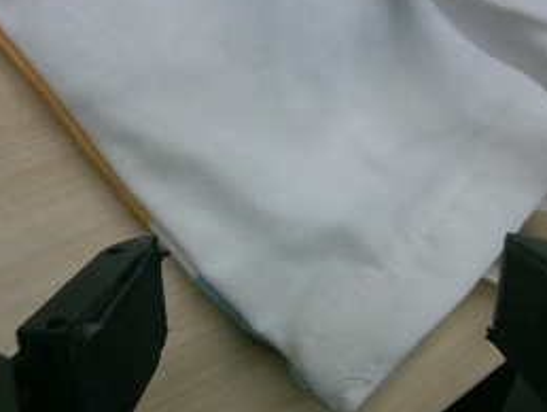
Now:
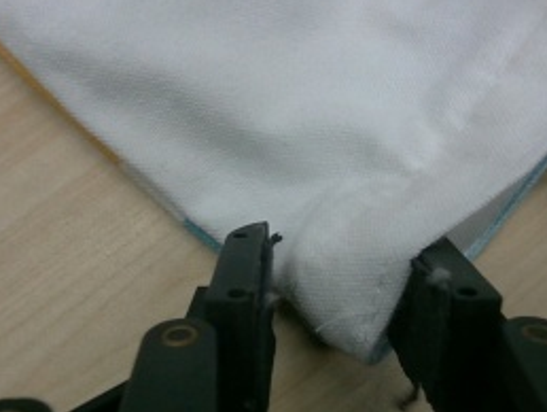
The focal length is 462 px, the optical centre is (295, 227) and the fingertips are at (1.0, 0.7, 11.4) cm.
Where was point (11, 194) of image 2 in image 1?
[26, 234]
